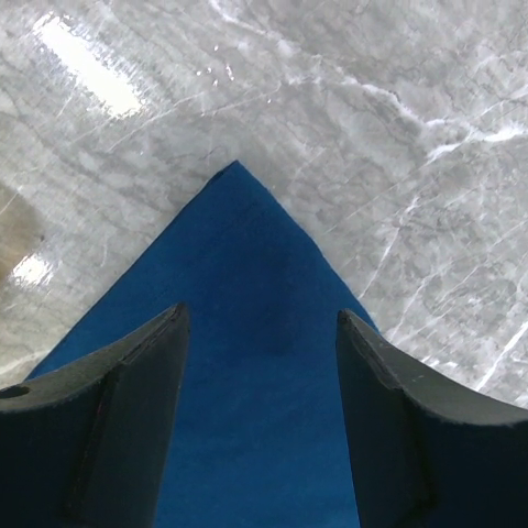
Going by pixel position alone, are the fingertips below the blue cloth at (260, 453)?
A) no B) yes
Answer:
A
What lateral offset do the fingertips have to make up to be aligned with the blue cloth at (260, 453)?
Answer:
Left 0.5 cm.
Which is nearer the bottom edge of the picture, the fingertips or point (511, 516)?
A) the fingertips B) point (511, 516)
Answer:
B
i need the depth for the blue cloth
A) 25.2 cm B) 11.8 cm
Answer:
A
